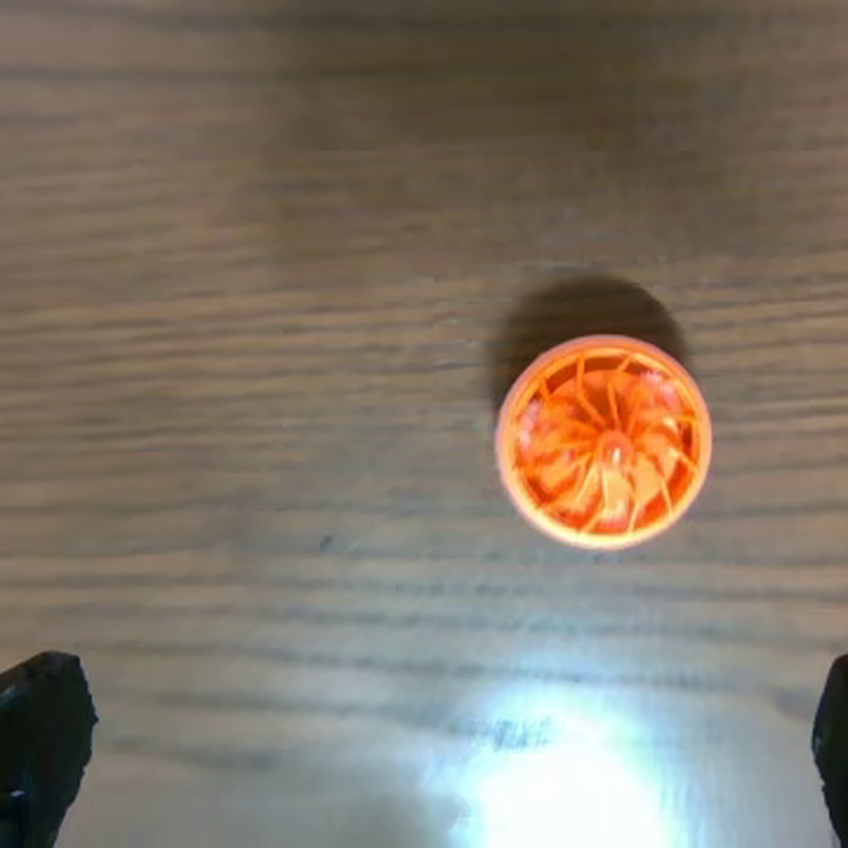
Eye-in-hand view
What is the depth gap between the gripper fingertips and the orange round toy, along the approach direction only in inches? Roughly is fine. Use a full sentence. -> The remaining forward travel before the fingers are even with the orange round toy is 4 inches.
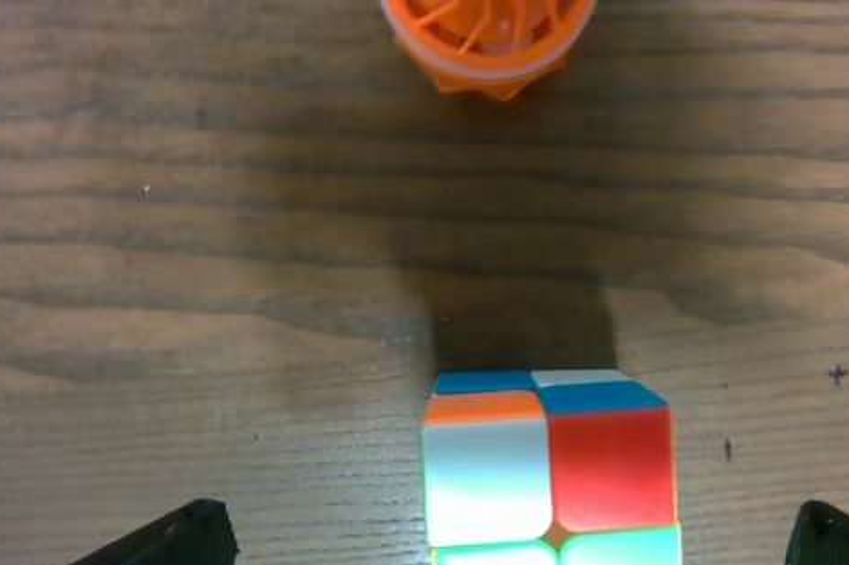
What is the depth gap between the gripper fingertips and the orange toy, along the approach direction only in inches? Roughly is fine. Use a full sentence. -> The remaining forward travel before the fingers are even with the orange toy is 3 inches.
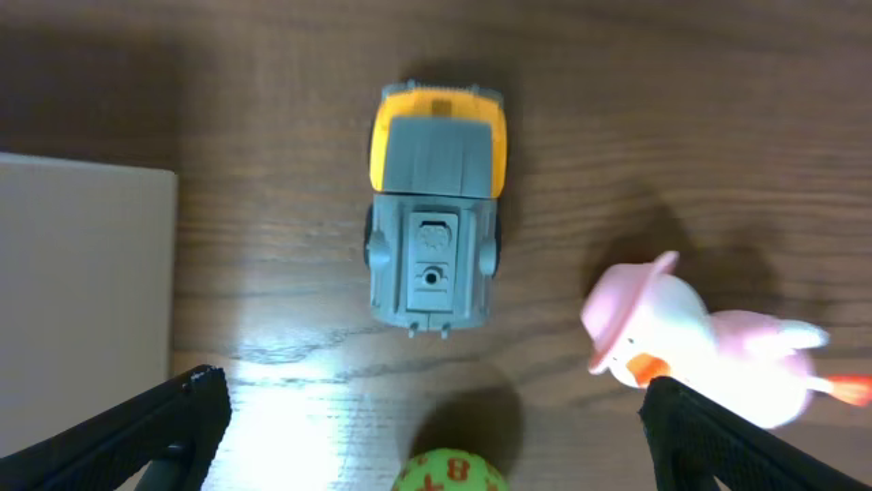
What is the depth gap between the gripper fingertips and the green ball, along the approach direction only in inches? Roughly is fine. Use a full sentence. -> The remaining forward travel before the fingers are even with the green ball is 3 inches.
